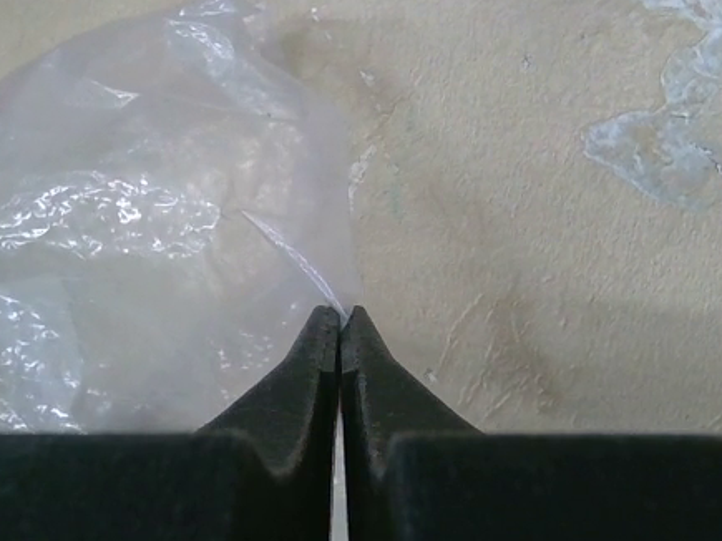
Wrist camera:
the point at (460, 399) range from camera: 7 inches
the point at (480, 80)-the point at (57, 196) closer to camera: the point at (480, 80)
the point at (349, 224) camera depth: 8 inches
